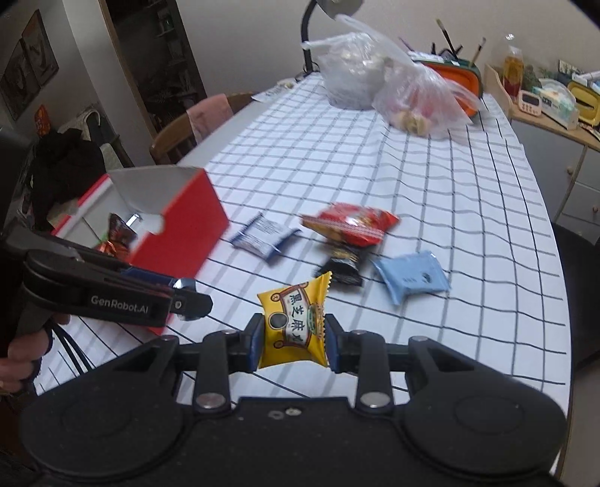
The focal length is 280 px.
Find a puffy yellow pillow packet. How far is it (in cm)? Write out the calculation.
Location: (292, 324)
Edge pixels: (294, 285), (294, 362)
Size in the image = 362 - 285 = 77 px
Real size ~ 4.1 cm
Distance from the camera = focal length * real size / size in the image = 280 * 4.1 / 77 = 14.9 cm
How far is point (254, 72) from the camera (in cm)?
101.6
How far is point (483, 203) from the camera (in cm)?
35.8
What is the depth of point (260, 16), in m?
0.793
